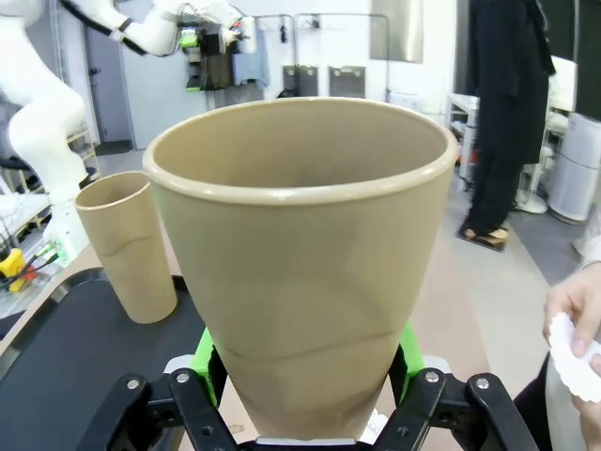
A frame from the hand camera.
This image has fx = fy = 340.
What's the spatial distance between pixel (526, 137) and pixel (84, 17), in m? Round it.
Around 1.92 m.
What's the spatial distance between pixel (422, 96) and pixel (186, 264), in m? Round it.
Around 4.08 m.
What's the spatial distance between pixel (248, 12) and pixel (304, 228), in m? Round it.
Around 4.09 m.
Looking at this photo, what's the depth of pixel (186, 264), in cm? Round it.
Roughly 8 cm.
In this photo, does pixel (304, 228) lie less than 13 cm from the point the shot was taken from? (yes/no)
yes
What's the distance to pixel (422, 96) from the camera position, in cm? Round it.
354 cm, roughly.
